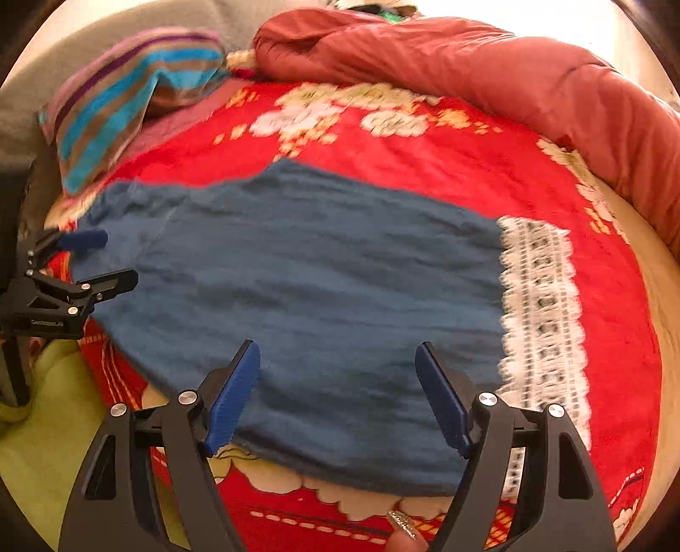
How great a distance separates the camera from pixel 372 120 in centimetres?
36.1

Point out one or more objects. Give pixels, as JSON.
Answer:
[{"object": "white lace hem", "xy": [540, 306]}, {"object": "fingernail", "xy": [402, 525]}]

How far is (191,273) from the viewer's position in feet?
0.584

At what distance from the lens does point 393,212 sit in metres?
0.206

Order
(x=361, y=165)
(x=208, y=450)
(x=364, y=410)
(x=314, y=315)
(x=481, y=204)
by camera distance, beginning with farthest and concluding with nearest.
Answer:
(x=361, y=165)
(x=481, y=204)
(x=314, y=315)
(x=364, y=410)
(x=208, y=450)

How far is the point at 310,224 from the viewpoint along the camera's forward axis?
20.3 centimetres

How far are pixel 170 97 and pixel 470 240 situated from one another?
0.729 m

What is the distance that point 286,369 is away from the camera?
0.130 meters

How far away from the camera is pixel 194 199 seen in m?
0.236

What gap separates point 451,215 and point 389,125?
0.236 metres

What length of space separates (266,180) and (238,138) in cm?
21.1

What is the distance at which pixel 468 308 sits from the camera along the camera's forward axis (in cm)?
15.4

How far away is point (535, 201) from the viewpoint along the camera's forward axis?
0.227 metres

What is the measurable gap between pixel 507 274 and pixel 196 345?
0.218 metres

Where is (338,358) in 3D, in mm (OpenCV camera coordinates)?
(0, 42, 134)

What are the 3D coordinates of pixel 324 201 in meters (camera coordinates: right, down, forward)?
(-0.011, -0.067, 0.219)

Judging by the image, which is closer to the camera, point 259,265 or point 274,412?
point 274,412

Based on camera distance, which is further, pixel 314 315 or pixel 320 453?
pixel 314 315
